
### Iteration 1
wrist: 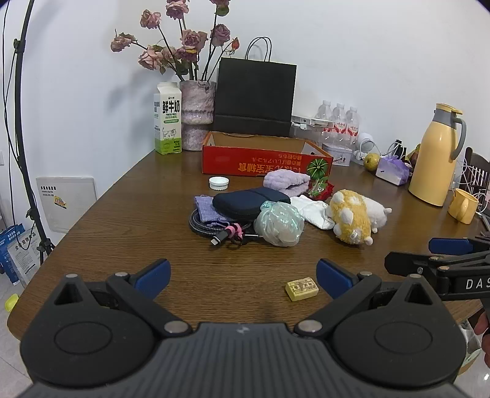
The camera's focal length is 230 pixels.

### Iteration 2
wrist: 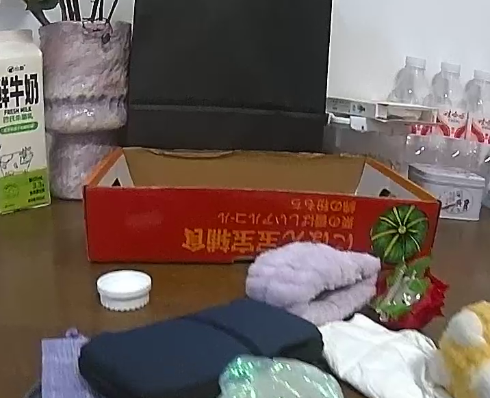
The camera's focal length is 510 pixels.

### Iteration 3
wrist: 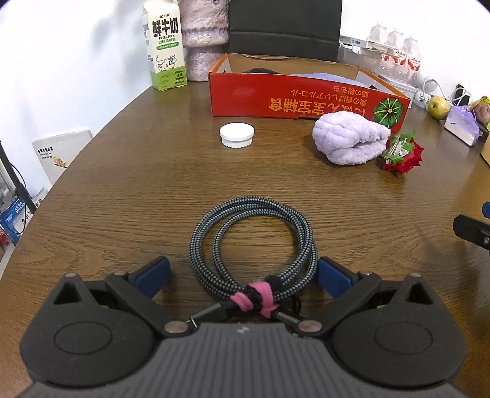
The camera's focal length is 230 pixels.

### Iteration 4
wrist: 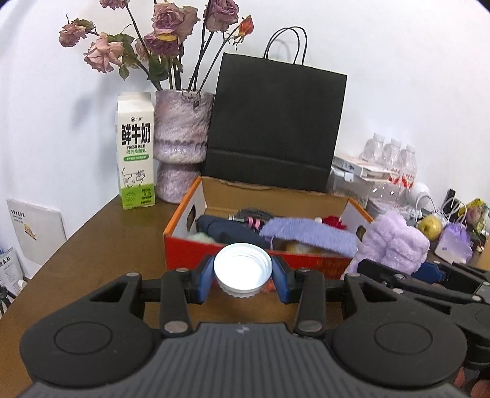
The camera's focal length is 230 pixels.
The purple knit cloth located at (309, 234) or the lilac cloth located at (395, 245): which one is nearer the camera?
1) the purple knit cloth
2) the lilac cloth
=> 2) the lilac cloth
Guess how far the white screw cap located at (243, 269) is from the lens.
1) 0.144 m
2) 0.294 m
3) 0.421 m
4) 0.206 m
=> 1) 0.144 m
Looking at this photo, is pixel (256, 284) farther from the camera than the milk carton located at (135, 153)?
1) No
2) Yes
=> 1) No
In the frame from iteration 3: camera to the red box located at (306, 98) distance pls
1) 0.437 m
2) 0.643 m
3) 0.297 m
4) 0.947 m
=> 3) 0.297 m
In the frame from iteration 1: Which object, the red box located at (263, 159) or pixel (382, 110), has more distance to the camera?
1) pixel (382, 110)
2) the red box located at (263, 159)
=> 1) pixel (382, 110)
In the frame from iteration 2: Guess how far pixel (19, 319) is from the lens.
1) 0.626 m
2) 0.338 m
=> 2) 0.338 m
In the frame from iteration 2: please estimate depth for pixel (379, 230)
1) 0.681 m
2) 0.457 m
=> 2) 0.457 m
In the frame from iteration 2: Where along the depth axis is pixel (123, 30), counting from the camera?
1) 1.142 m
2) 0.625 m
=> 2) 0.625 m
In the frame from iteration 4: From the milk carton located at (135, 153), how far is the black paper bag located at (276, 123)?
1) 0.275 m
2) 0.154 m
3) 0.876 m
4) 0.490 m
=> 1) 0.275 m
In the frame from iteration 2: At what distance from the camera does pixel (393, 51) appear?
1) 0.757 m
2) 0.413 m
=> 1) 0.757 m
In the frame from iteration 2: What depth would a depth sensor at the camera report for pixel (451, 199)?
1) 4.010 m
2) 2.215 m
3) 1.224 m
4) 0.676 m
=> 4) 0.676 m
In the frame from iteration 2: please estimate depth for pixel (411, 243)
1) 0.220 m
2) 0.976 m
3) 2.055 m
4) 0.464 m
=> 4) 0.464 m
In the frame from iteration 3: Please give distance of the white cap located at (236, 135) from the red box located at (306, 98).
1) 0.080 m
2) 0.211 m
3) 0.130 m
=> 3) 0.130 m
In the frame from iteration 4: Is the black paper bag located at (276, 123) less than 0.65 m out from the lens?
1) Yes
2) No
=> 1) Yes
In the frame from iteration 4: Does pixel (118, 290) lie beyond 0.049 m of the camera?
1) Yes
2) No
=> 1) Yes
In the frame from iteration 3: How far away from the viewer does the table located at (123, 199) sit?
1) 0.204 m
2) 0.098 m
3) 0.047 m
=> 1) 0.204 m
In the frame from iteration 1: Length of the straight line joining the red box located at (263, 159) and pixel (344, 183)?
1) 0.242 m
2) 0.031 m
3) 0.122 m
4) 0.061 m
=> 1) 0.242 m
